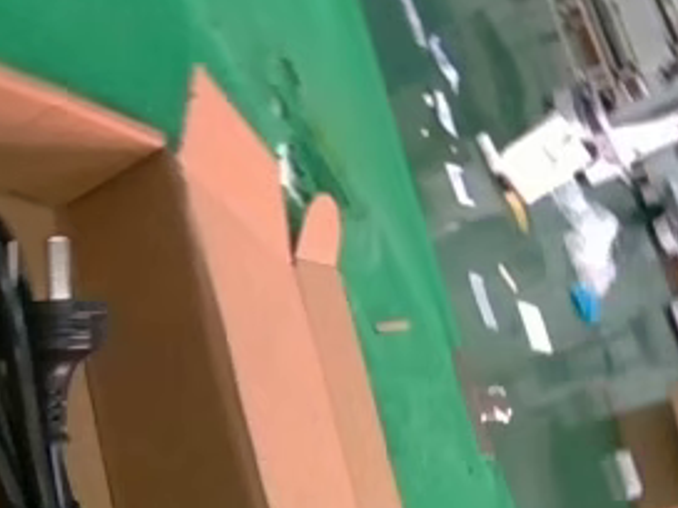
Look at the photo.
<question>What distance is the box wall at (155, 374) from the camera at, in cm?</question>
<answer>That's 31.0 centimeters.</answer>
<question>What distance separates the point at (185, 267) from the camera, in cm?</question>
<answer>Estimated at 31.3 centimeters.</answer>
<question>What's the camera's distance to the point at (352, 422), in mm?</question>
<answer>Roughly 485 millimeters from the viewpoint.</answer>
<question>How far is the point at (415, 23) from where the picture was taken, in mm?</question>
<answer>About 3858 millimeters.</answer>
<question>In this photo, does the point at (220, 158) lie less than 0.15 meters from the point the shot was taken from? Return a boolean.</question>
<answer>False</answer>
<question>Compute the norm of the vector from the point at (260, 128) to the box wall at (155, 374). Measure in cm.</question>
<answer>Somewhere around 22.7 centimeters.</answer>
